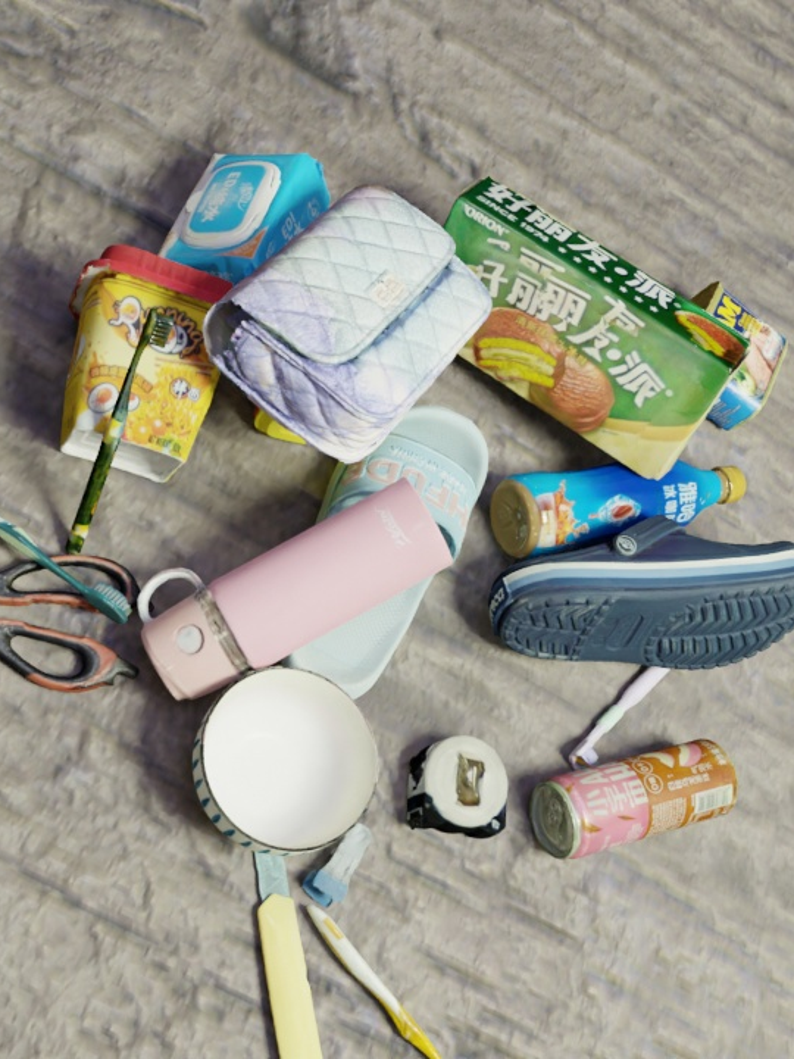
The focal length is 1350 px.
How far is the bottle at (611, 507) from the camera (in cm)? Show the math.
Opposite edges: (489, 523), (741, 471)
True size across the line of sight: about 19.9 cm
Apparent size = sqrt((741 - 489)^2 + (523 - 471)^2) = 257 px
Distance = focal length * true size / apparent size = 1350 * 19.9 / 257 = 104.5 cm
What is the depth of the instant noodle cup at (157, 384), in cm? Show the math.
Opposite edges: (178, 263), (115, 470)
True size across the line of sight: about 14.4 cm
Apparent size = sqrt((178 - 115)^2 + (470 - 263)^2) = 216 px
Distance = focal length * true size / apparent size = 1350 * 14.4 / 216 = 90.0 cm
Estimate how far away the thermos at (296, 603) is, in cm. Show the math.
Opposite edges: (154, 670), (435, 519)
True size across the line of sight: about 20.5 cm
Apparent size = sqrt((435 - 154)^2 + (670 - 519)^2) = 319 px
Distance = focal length * true size / apparent size = 1350 * 20.5 / 319 = 86.8 cm
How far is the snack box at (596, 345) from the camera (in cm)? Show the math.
Opposite edges: (444, 225), (716, 403)
True size across the line of sight: about 24.3 cm
Apparent size = sqrt((716 - 444)^2 + (403 - 225)^2) = 325 px
Distance = focal length * true size / apparent size = 1350 * 24.3 / 325 = 100.9 cm
